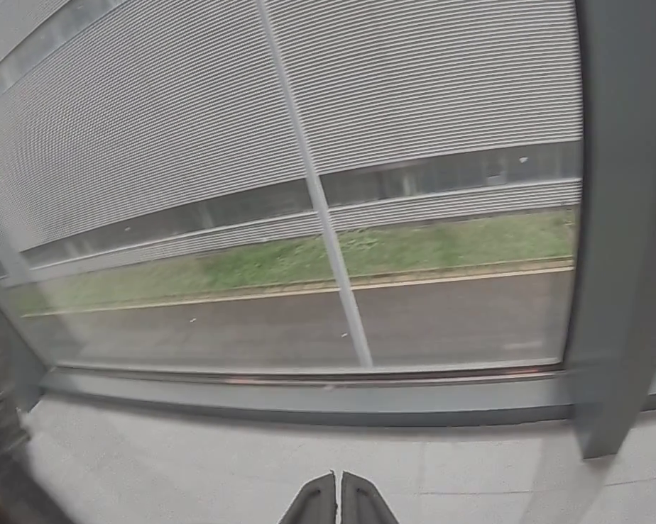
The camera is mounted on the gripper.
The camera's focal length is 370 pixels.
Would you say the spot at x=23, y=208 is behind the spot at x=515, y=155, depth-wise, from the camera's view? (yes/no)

yes

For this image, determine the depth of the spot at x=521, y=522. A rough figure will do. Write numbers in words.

four hundred seventeen millimetres

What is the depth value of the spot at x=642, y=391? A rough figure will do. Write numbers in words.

three hundred sixty-six millimetres

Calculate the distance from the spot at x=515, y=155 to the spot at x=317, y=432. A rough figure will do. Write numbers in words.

five hundred seventy-seven millimetres

